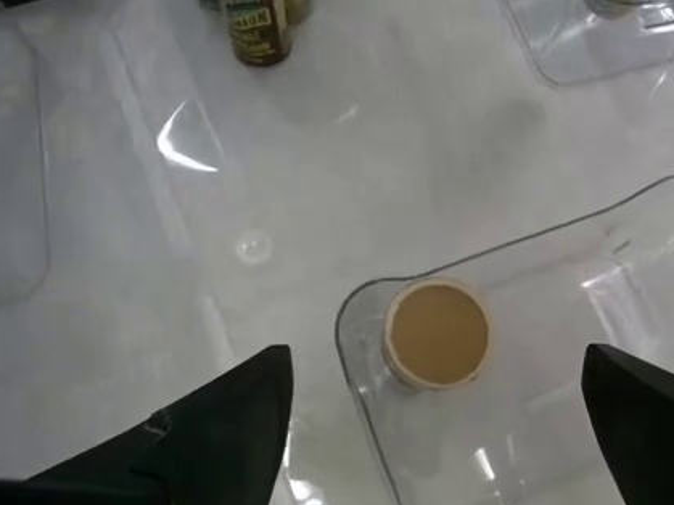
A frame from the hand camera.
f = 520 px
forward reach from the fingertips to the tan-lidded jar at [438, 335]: 15.5 centimetres
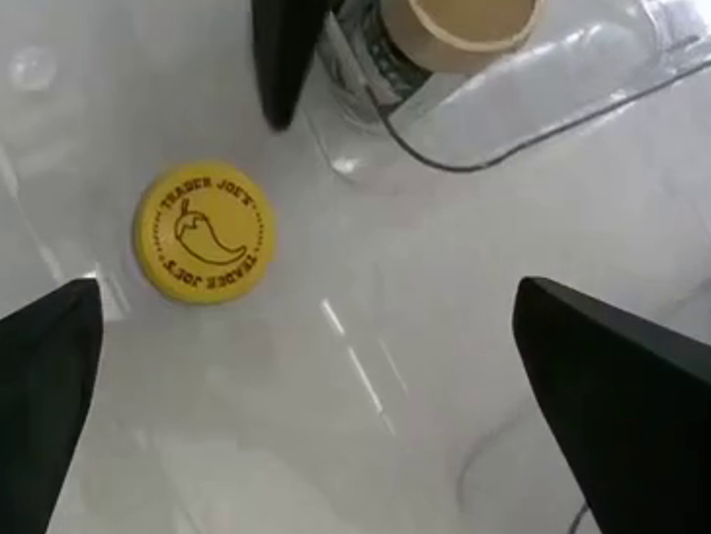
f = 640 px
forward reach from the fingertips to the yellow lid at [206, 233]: 10.2 centimetres
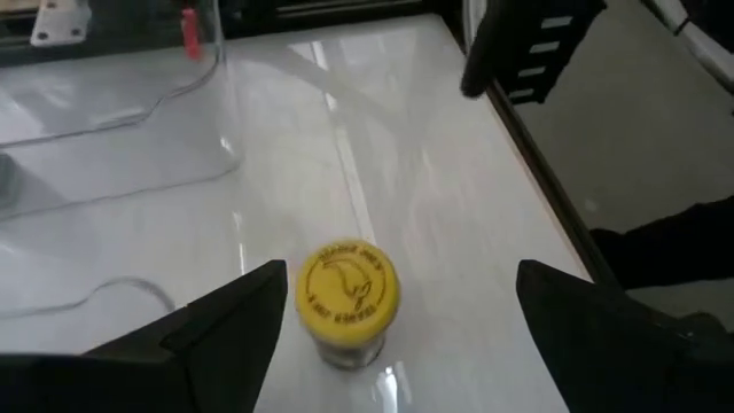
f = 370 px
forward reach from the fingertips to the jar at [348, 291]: 4.9 centimetres
